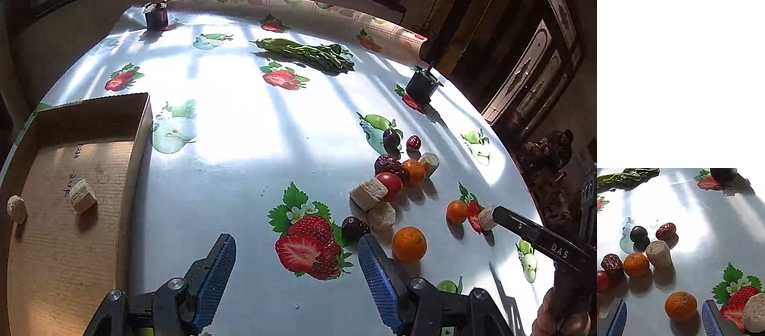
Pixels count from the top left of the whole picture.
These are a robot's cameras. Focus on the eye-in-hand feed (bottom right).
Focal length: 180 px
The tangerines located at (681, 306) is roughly 0.032m across.
